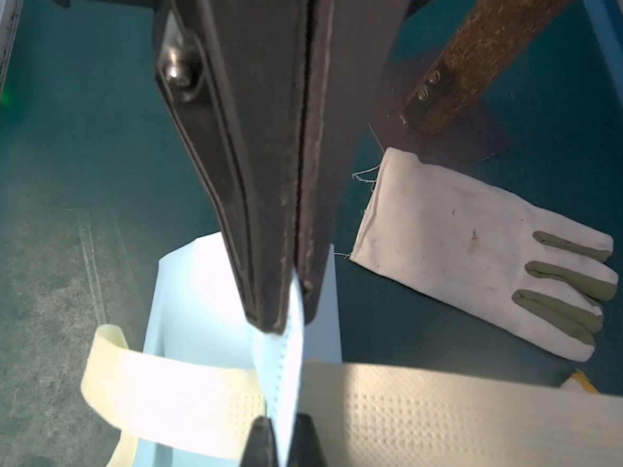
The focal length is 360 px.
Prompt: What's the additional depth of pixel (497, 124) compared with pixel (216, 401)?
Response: 33.8 cm

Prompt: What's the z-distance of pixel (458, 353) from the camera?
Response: 35.2 cm

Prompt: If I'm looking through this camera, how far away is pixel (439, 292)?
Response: 35.8 cm

